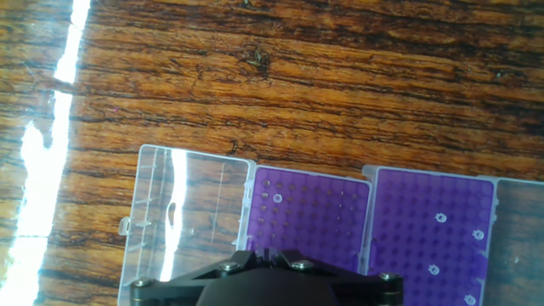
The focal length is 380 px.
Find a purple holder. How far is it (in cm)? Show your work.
Position in the image: (308, 205)
Opposite edges: (251, 209), (364, 227)
Size in pixels = √((364 − 251)² + (227 − 209)²) = 114 px
True size ≈ 7.9 cm
Depth = focal length × true size ÷ size in pixels = 380 × 7.9 ÷ 114 = 26.3 cm
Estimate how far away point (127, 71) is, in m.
0.307
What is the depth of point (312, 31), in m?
0.306
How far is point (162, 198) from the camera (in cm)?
30.5
